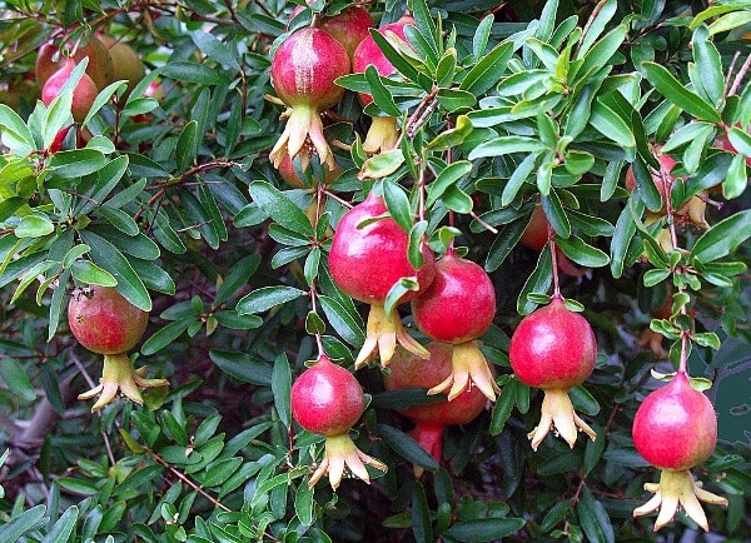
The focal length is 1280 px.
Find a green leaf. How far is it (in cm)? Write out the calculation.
Position in the image: (118, 269)
Opposite edges: (85, 230), (150, 309)
Apparent size = √((150 - 85)² + (309 - 230)²) = 102 px
True size ≈ 5.0 cm
Distance from the camera = focal length × true size / apparent size = 1280 × 5.0 / 102 = 62.7 cm
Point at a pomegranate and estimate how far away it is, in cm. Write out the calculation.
Position in the image: (377, 274)
Opposite edges: (368, 194), (387, 364)
Apparent size = √((387 - 368)² + (364 - 194)²) = 171 px
True size ≈ 7.2 cm
Distance from the camera = focal length × true size / apparent size = 1280 × 7.2 / 171 = 53.9 cm
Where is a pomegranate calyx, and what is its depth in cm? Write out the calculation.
Position in the image: (677, 498)
Opposite edges: (633, 509), (726, 499)
Apparent size = √((726 - 633)² + (509 - 499)²) = 94 px
True size ≈ 4.2 cm
Distance from the camera = focal length × true size / apparent size = 1280 × 4.2 / 94 = 57.2 cm
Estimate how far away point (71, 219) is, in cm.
62.5
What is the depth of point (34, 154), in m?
0.608
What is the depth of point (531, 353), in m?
0.572
